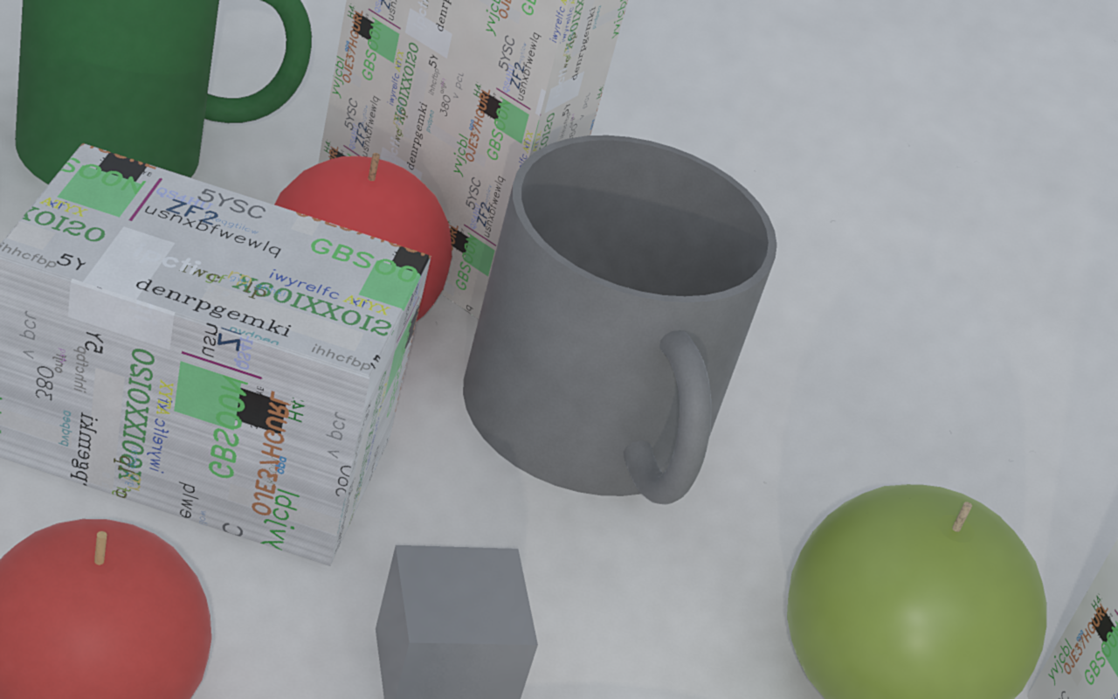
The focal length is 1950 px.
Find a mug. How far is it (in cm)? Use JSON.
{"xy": [604, 346], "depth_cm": 62.8}
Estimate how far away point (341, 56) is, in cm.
71.2
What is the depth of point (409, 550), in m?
0.58
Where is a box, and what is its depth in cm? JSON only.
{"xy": [203, 350], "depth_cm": 57.4}
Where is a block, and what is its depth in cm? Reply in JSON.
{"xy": [455, 624], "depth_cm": 55.9}
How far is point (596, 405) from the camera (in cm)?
64.3
